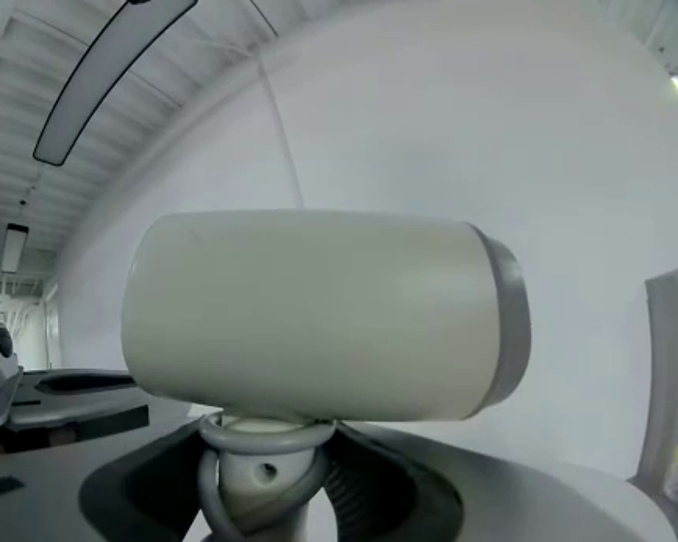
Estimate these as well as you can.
In this image, the depth of pixel [178, 108] is roughly 108.6 centimetres.
Between pixel [142, 188] and pixel [289, 256], the more distant from the lens is pixel [142, 188].
The 3D distance between pixel [178, 108] and pixel [289, 256] comes to 169.5 centimetres.
In camera coordinates, pixel [316, 406] has a depth of 6.0 centimetres.
Pixel [175, 305] is at a depth of 5.1 centimetres.
Seen from the camera, pixel [397, 160] lies at a depth of 70.8 centimetres.
